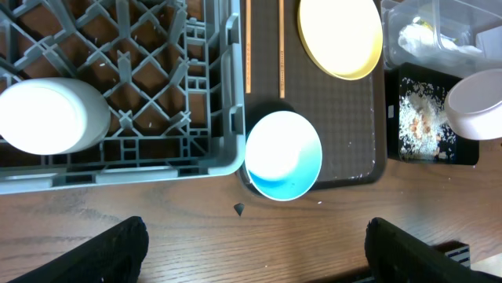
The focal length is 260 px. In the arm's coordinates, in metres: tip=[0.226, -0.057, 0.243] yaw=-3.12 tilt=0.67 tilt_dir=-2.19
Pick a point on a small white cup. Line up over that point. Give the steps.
Small white cup: at (55, 110)
Spot straight below the gripper: (165, 179)
Offset right in the picture ≈ -0.096 m
Offset up in the picture ≈ 0.062 m
Picture right, in the arm's axes = (cos(yaw), sin(yaw)) = (cos(-3.12), sin(-3.12)) = (-1.000, -0.022)
Picture up, in the arm's axes = (-sin(yaw), cos(yaw)) = (0.022, -1.000)
Move = offset right * picture right + offset up * picture up = -0.096 * (-1.000, -0.022) + 0.062 * (0.022, -1.000) = (0.097, -0.060) m
New position = tip + move = (0.226, -0.057) + (0.097, -0.060) = (0.323, -0.117) m
Length of the move = sqrt(0.097^2 + (-0.060)^2) = 0.114 m
Lined up before moving (within 0.02 m)? 0.114 >= 0.02, so no
